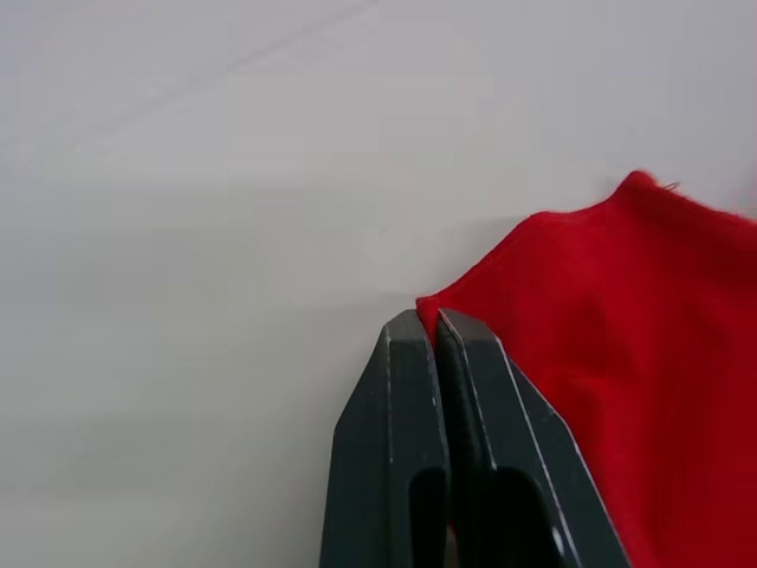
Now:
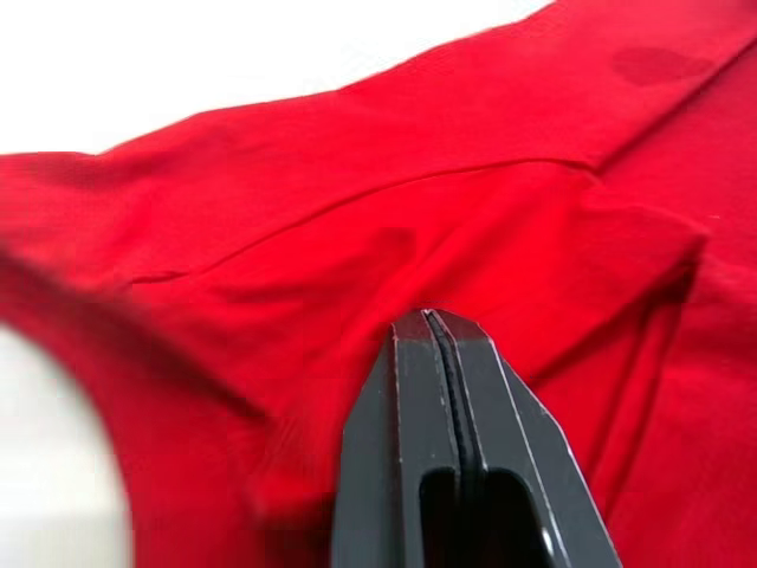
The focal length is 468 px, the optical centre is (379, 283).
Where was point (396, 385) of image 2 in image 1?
on the gripper
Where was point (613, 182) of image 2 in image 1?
out of view
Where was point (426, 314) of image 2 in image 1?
moved
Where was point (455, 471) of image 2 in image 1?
on the gripper
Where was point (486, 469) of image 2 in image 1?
on the gripper
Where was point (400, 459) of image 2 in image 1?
on the gripper
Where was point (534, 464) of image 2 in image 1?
on the gripper
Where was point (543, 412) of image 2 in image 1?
on the gripper
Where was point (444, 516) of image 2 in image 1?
on the gripper
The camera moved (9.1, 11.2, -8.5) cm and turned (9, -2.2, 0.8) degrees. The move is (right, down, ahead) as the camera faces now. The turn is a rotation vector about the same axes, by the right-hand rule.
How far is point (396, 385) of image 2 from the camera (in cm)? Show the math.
In image 1: it moves with the camera, so can't triangulate
Estimated depth ≈ 6.7 cm
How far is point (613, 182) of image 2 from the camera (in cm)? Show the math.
In image 1: out of view, so can't triangulate
Estimated depth ≈ 12.3 cm
